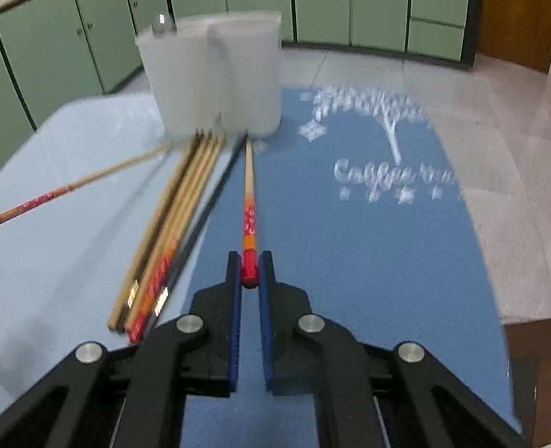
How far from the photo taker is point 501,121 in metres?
1.260

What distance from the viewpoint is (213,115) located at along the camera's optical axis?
0.343 meters

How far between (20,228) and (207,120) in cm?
24.7

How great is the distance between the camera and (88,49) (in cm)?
131.8

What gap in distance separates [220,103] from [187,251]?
0.562 feet

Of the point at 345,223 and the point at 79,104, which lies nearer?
the point at 345,223

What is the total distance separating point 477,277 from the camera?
0.212 meters

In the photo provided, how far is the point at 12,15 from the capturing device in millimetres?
833

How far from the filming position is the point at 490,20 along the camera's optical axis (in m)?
1.683

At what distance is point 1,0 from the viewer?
3.240 feet

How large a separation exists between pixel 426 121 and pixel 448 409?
373 mm

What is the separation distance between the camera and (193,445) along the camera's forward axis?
0.150 meters

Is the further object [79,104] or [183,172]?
[79,104]

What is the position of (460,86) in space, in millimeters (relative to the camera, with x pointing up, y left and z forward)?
(740, -1084, 1503)

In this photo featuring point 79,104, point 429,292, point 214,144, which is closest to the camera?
point 429,292

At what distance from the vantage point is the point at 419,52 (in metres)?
1.681

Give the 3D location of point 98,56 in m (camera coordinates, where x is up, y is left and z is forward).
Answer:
(0.909, 0.981, 1.411)

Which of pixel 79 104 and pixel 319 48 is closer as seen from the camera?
pixel 79 104

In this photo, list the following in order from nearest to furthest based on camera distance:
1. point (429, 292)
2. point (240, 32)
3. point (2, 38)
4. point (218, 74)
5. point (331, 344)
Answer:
point (331, 344), point (429, 292), point (240, 32), point (218, 74), point (2, 38)

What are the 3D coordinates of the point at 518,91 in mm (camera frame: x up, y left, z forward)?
(767, -1588, 1501)

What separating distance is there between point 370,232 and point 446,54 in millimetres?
1998

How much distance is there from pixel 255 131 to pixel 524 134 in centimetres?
154.7

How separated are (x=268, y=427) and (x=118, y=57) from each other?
6.619ft
